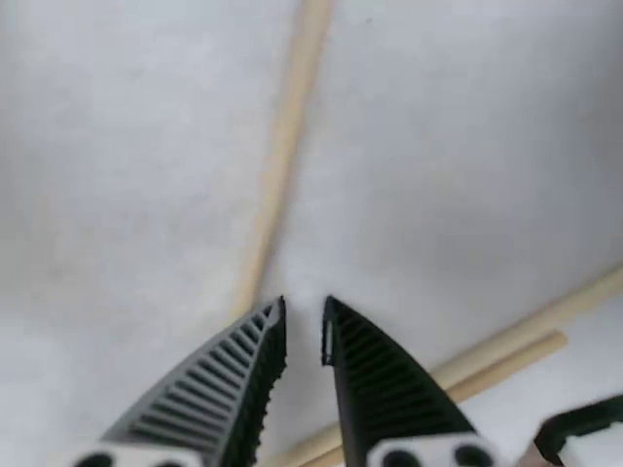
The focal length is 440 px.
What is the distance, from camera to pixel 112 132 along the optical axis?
107mm

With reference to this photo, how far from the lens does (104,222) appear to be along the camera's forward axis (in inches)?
4.59

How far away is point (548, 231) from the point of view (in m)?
0.12

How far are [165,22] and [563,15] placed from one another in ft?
0.29

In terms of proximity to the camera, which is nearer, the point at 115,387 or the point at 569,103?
the point at 569,103

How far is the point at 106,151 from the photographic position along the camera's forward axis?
10.8 centimetres

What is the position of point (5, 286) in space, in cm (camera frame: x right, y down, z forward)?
(-8.5, 1.4, 12.1)

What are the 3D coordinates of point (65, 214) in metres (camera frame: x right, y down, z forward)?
(-0.064, -0.005, 0.115)

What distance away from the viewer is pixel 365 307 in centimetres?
13.4

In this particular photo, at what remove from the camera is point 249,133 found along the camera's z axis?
10.8cm

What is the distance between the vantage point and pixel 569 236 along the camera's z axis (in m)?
0.12

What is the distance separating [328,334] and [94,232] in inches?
2.68

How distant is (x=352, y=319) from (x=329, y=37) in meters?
0.07

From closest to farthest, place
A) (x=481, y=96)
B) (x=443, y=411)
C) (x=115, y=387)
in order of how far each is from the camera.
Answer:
(x=443, y=411) < (x=481, y=96) < (x=115, y=387)

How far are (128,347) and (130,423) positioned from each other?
0.05 meters

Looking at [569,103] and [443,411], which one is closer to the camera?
[443,411]

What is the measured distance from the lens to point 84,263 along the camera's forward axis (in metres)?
0.12

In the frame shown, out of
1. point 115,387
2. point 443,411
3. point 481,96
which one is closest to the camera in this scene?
point 443,411

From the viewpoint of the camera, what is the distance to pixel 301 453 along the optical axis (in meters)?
0.16

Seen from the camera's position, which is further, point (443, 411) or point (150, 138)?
point (150, 138)

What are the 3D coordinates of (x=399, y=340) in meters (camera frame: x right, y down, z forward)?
(0.028, 0.033, 0.140)

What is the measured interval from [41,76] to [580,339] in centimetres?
16.9

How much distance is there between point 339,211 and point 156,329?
6.4 centimetres
